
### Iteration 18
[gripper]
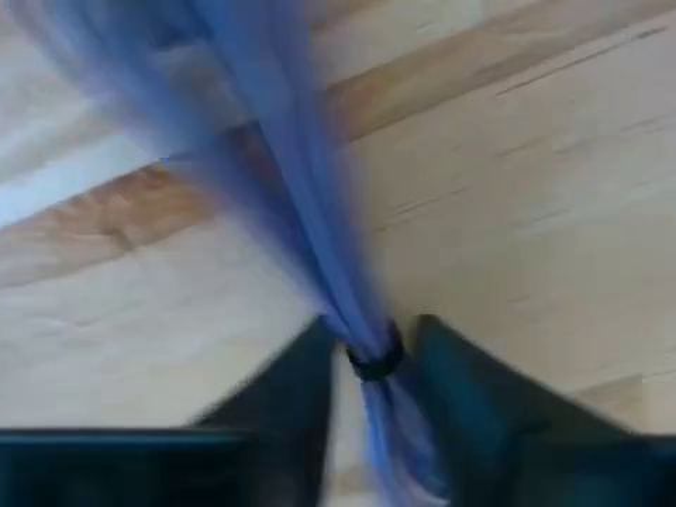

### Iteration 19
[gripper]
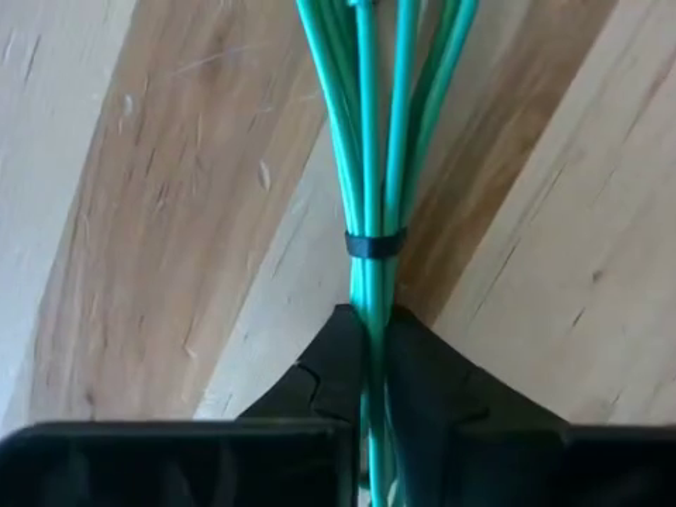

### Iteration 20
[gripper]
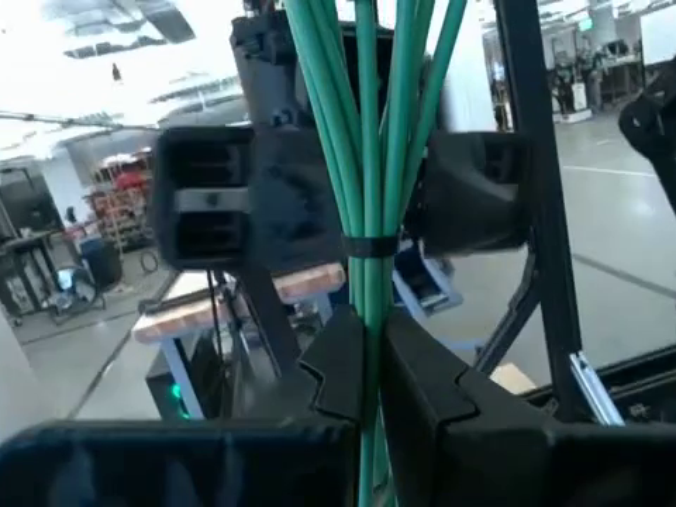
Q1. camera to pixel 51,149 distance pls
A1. Approx. 4887mm

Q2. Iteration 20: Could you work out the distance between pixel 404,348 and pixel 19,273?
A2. Approx. 6034mm

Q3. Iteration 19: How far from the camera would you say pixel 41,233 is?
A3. Approx. 94mm

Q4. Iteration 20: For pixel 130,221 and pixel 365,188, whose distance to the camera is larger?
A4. Pixel 130,221

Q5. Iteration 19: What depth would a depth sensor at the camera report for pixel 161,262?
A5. Approx. 96mm

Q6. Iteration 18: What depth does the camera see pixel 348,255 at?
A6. Approx. 82mm

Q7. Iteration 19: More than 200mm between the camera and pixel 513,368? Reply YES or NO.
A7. NO

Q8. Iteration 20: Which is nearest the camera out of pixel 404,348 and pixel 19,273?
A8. Pixel 404,348

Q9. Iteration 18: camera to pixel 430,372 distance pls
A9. Approx. 84mm

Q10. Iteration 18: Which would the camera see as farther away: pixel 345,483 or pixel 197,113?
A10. Pixel 345,483

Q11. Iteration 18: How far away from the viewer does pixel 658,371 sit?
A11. Approx. 97mm

